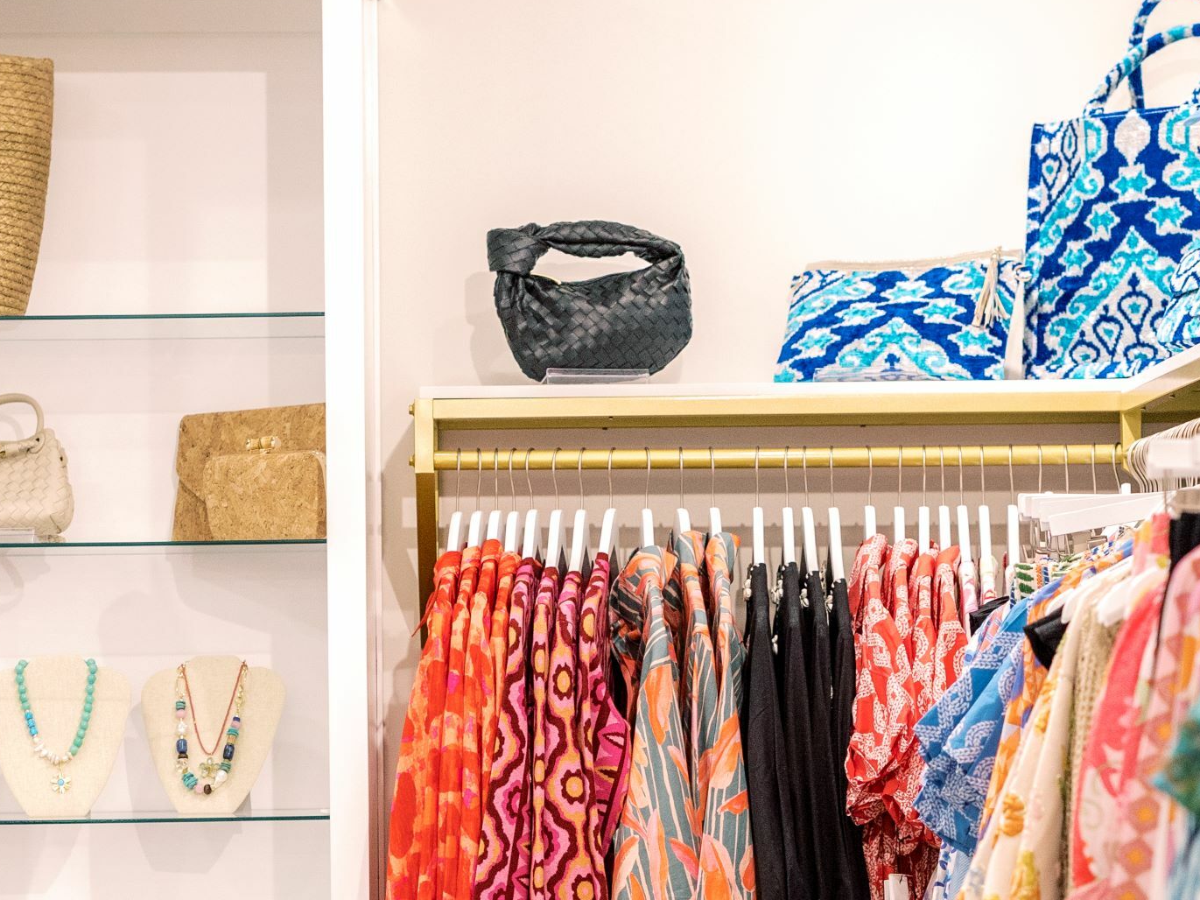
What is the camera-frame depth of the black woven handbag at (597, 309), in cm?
371.7
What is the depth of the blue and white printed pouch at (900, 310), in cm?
371.9
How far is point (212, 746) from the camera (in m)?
3.779
